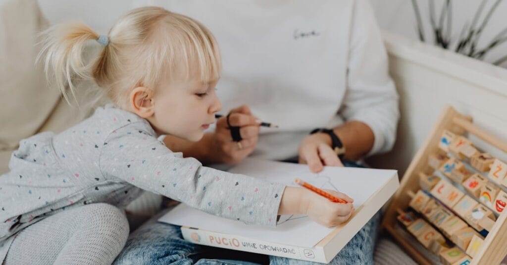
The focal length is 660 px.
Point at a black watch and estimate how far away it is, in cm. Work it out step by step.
Position in the image: (333, 141)
Edge pixels: (319, 128), (344, 153)
Span in the image = sqrt((344 - 319)^2 + (153 - 128)^2) = 35 px
Actual span: about 6.2 cm
Depth = focal length * actual span / span in the image = 660 * 6.2 / 35 = 116.9 cm
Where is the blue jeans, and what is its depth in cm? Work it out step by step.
Position in the image: (188, 252)
Edge pixels: (123, 248), (373, 246)
Span in the image = sqrt((373 - 123)^2 + (248 - 246)^2) = 250 px
Actual span: about 36.8 cm
Depth = focal length * actual span / span in the image = 660 * 36.8 / 250 = 97.2 cm
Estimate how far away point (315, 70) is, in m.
1.18
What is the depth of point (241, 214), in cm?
89.2
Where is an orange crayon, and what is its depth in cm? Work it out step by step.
Position in the image: (319, 191)
Edge pixels: (294, 180), (345, 203)
Span in the image = sqrt((345 - 294)^2 + (203 - 180)^2) = 56 px
Actual span: about 7.7 cm
Depth = focal length * actual span / span in the image = 660 * 7.7 / 56 = 90.8 cm
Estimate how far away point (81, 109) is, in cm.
110.5
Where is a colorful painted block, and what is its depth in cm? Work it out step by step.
Position in the image: (478, 216)
Edge pixels: (467, 222), (489, 209)
Span in the image = sqrt((489 - 467)^2 + (222 - 209)^2) = 26 px
Actual span: about 3.7 cm
Depth = focal length * actual span / span in the image = 660 * 3.7 / 26 = 93.9 cm
